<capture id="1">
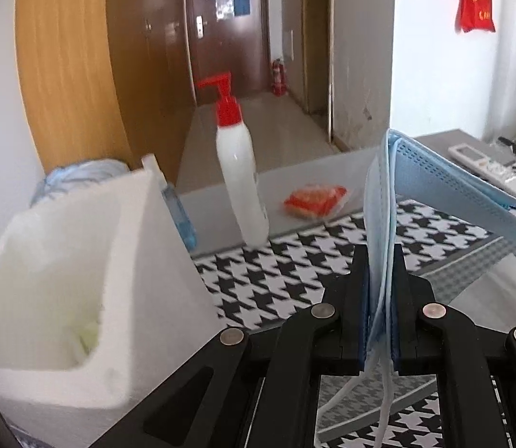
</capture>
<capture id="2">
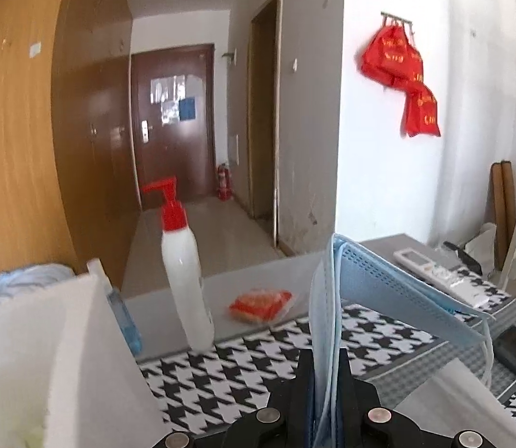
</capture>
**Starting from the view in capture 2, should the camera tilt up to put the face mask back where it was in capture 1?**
no

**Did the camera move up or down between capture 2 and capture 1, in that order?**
down

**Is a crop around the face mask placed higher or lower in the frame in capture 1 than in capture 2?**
higher

